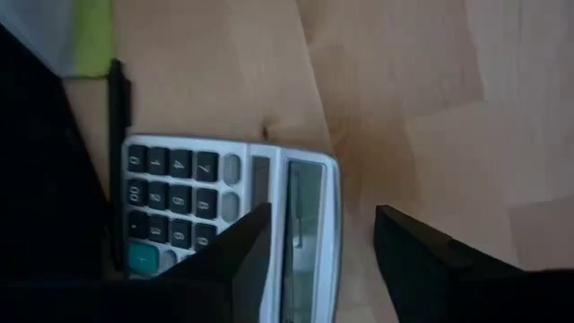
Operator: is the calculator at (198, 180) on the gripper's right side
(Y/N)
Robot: N
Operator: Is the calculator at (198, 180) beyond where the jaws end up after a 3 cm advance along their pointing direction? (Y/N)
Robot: Y
